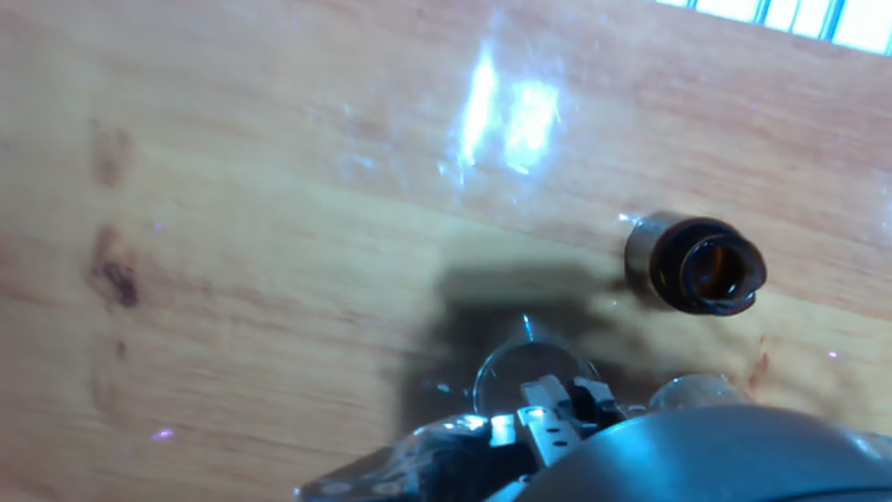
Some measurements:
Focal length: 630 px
Prompt: how wide is the dark bottle seen at <694, 265>, more than 1 inch?
Response: yes

